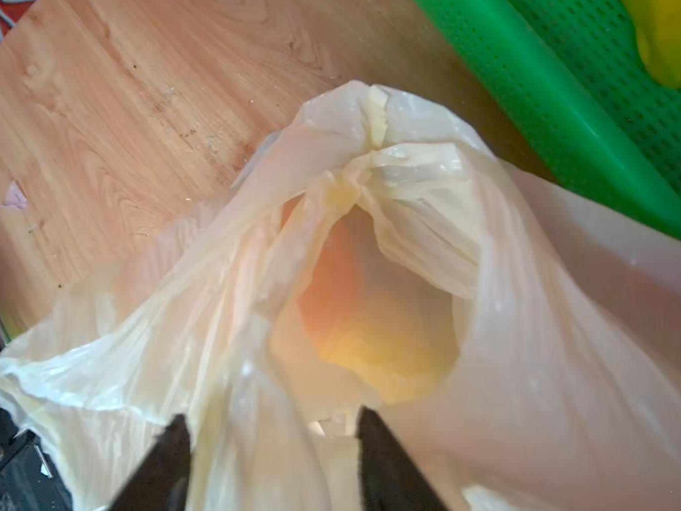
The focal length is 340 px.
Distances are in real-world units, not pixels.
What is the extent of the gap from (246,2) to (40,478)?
44.7cm

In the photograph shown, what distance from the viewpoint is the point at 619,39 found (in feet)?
0.873

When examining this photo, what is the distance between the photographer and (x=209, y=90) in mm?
288

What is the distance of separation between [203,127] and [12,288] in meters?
0.247

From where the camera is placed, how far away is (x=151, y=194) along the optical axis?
0.926 ft

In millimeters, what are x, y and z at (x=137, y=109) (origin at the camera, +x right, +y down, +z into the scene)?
(-200, -135, 291)

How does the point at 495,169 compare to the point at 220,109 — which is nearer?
the point at 495,169

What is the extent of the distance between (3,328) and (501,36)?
45.5 cm

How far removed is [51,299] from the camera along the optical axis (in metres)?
0.277

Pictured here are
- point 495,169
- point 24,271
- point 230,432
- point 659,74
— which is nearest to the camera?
point 230,432

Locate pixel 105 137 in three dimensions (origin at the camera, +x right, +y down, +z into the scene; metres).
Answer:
(-0.234, -0.110, 0.291)

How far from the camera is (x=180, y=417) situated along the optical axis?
84mm

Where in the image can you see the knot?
[372,155]

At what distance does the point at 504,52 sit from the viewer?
0.592 feet

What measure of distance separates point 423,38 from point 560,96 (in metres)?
0.148

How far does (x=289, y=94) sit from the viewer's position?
283mm

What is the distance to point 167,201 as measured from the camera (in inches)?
11.06

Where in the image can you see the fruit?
(391, 359)

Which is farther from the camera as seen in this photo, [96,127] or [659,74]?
[96,127]
